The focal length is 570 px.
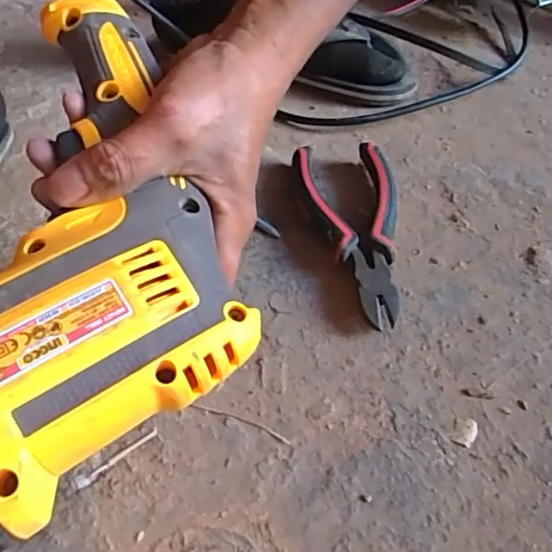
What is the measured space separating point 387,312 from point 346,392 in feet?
0.165

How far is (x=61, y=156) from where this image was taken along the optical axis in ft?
0.852

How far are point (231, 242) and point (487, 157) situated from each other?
24.1 centimetres

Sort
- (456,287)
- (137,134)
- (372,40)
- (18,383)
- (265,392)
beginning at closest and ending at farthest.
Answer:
(18,383) → (137,134) → (265,392) → (456,287) → (372,40)

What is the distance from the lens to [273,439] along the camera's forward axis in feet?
0.913

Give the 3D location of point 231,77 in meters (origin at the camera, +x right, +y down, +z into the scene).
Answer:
(-0.019, -0.089, 0.250)

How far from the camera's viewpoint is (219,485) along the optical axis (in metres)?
0.263

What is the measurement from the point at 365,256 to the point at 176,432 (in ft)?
0.470

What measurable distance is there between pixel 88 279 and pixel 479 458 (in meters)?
0.190

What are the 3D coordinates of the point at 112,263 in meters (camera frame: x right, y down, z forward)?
(-0.061, -0.006, 0.221)

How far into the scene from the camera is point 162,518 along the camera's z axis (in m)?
0.253

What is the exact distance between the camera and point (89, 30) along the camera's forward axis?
0.900 ft

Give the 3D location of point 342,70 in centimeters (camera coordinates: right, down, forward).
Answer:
(5.6, -17.3, 46.2)

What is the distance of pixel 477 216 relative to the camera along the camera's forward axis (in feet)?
1.231

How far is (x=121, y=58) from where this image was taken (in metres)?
0.272

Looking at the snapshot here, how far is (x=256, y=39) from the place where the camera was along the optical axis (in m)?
0.259

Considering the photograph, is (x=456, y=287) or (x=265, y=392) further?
(x=456, y=287)

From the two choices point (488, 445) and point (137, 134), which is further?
point (488, 445)

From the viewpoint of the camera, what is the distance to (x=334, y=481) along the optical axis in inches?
10.33

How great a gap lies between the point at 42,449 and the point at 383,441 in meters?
0.149

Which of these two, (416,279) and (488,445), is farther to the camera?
(416,279)

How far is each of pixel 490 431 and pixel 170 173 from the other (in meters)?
0.192

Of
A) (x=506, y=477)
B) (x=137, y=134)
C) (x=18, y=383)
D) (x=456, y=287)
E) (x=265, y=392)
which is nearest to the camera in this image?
(x=18, y=383)
